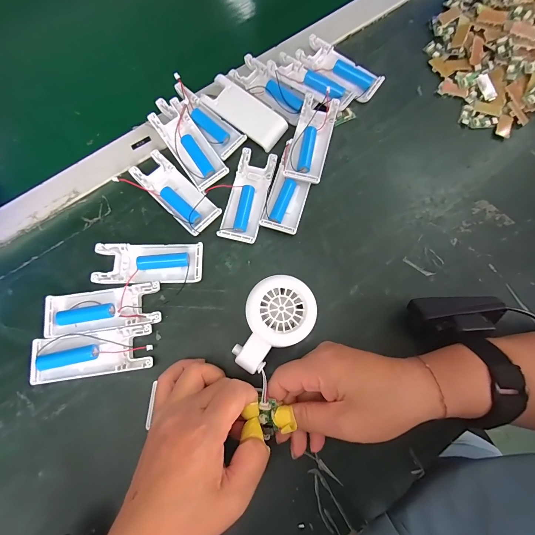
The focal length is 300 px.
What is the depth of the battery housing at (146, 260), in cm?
29.3
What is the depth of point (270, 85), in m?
0.340
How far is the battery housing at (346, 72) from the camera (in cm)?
36.0
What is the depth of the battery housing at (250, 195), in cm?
31.3
